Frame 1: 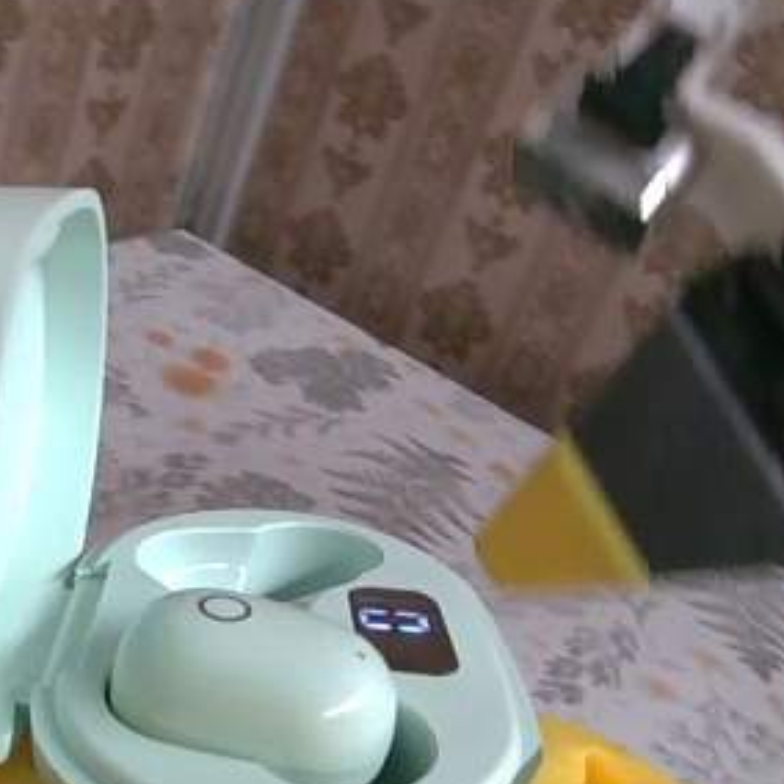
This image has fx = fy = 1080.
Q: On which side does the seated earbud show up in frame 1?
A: Left
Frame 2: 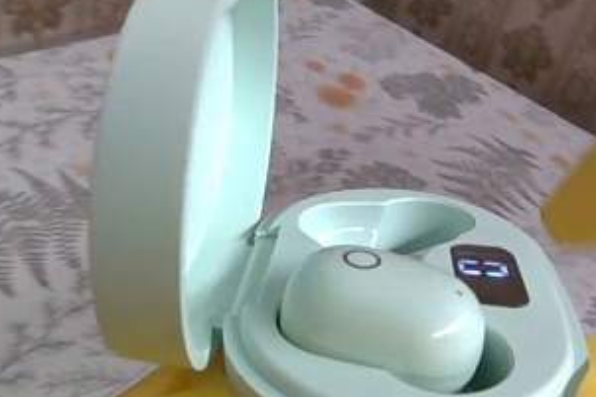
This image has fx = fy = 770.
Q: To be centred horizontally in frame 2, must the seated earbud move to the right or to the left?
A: Left
